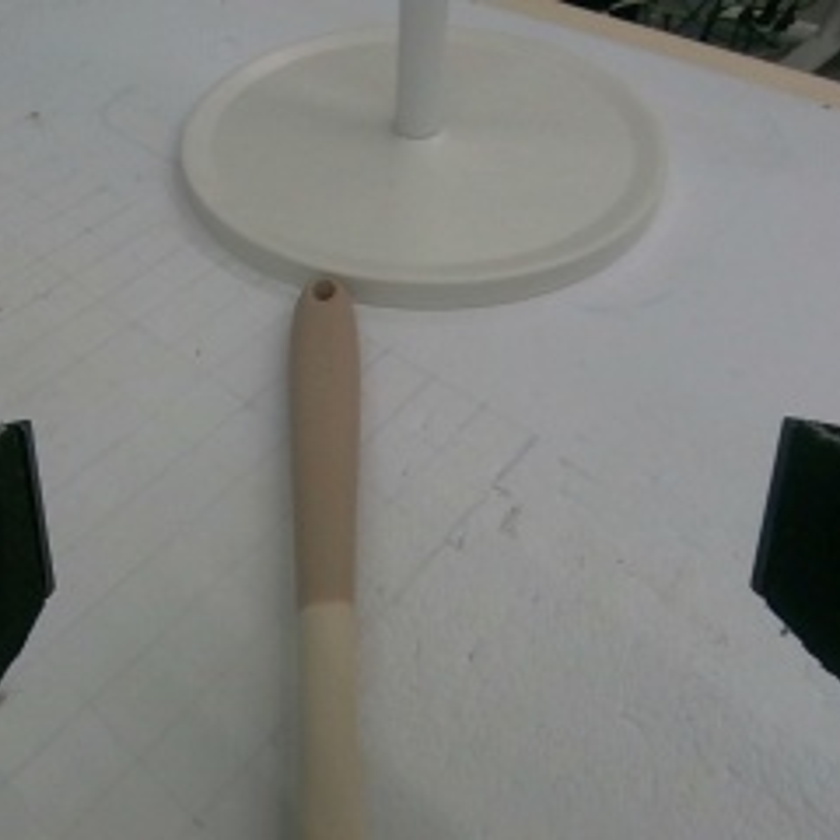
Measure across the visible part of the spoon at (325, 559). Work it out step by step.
True size ≈ 1.5 cm
Edge pixels: (294, 560), (354, 559)
Apparent size = sqrt((354 - 294)^2 + (560 - 559)^2) = 60 px
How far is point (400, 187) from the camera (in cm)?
30.3
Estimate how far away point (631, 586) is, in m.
0.20
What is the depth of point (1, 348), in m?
0.26
